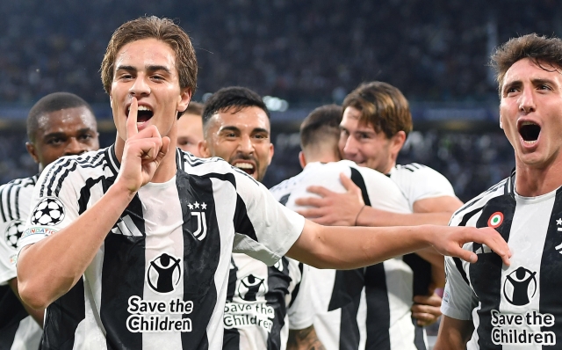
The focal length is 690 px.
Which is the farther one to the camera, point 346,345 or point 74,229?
point 346,345

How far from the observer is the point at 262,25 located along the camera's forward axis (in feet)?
84.2

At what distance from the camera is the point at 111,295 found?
265 centimetres

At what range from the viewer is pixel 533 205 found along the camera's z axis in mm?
3047

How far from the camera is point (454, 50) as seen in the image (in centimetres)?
2331

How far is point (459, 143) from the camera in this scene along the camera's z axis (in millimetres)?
21391

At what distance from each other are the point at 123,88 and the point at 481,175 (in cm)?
1867

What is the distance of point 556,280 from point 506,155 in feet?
61.3

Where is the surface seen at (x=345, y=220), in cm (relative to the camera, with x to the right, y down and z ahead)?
(36, 25, 383)

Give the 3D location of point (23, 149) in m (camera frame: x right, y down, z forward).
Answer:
(-8.36, -0.81, 22.50)

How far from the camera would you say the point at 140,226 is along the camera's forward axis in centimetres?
275

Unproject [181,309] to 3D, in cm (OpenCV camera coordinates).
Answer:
(-39, 53, 272)

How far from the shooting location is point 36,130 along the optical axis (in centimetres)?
443

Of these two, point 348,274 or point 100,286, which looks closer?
point 100,286

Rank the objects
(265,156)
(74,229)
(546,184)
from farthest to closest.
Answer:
(265,156) → (546,184) → (74,229)

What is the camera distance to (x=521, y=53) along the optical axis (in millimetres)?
3152

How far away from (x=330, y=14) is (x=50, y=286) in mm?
24223

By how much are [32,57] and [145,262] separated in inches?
938

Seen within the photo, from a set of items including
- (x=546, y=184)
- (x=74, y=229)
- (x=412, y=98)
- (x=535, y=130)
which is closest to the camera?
(x=74, y=229)

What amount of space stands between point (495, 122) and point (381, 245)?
57.3ft

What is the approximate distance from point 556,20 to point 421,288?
810 inches

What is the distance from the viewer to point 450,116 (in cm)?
2019
